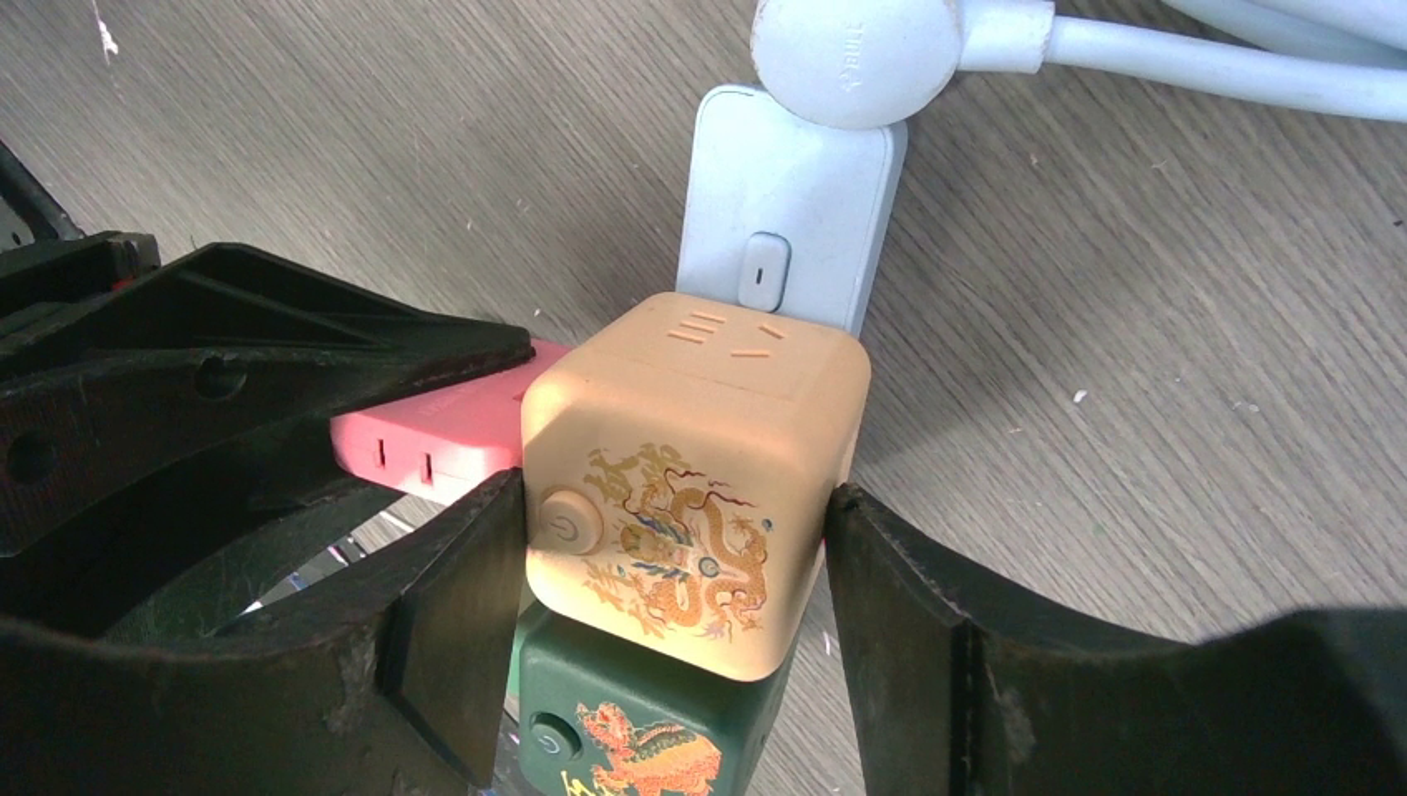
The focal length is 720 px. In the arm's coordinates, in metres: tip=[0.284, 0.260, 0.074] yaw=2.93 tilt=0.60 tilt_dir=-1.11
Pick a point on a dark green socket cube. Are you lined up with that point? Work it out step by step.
Dark green socket cube: pixel (642, 728)
Going straight down, the gripper lands at: (680, 493)
Error right in the picture ≈ -0.002 m
Error up in the picture ≈ -0.052 m
Picture right, in the arm's axes = (cos(yaw), sin(yaw)) = (cos(2.93), sin(2.93)) = (-0.978, 0.210)
Picture up, in the arm's axes = (-sin(yaw), cos(yaw)) = (-0.210, -0.978)
Move = error right · picture right + error up · picture up = -0.002 · (-0.978, 0.210) + (-0.052) · (-0.210, -0.978) = (0.013, 0.050) m
Target = tip + move = (0.284, 0.260) + (0.013, 0.050) = (0.297, 0.310) m
Distance to move = √(0.013² + 0.050²) = 0.052 m
Lined up (within 0.02 m)? 0.052 ≥ 0.02, so no
